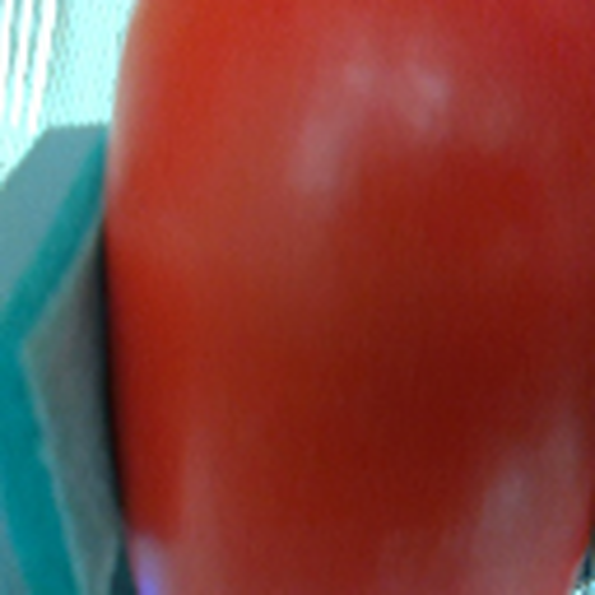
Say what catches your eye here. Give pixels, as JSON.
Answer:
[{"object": "red tomato", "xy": [350, 304]}, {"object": "pale-blue carton", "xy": [53, 350]}]

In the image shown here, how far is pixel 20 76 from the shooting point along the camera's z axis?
0.152m

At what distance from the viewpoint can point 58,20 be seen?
5.80 inches

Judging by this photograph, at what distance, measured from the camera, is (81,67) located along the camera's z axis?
0.503 feet

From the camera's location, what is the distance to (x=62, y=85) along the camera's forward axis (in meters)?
0.155

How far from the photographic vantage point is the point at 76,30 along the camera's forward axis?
149 mm

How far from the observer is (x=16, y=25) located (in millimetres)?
146
